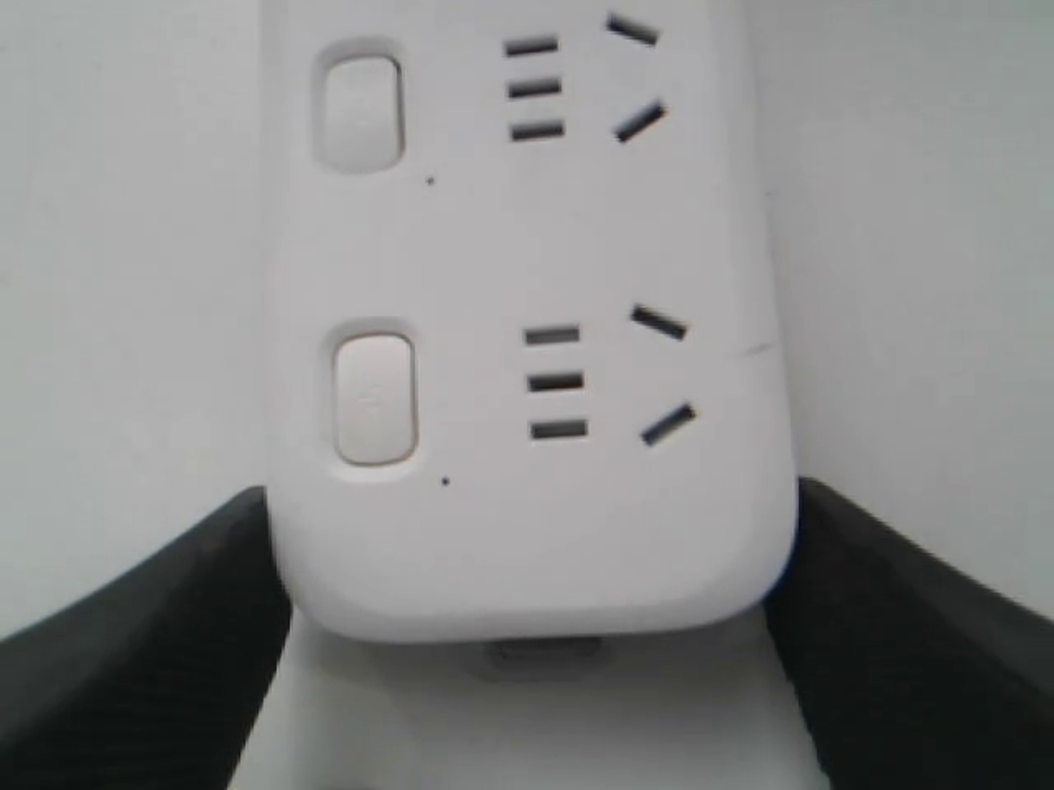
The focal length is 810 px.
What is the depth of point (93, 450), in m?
0.146
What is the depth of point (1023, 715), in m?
0.070
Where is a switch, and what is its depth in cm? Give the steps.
Location: (374, 362)
Opposite edges: (373, 336), (377, 464)
Size in pixels = sqrt((377 - 373)**2 + (464 - 336)**2) = 128 px
Real size ~ 1.7 cm
Distance = focal length * real size / size in pixels = 810 * 1.7 / 128 = 10.8 cm
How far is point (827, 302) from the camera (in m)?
0.135
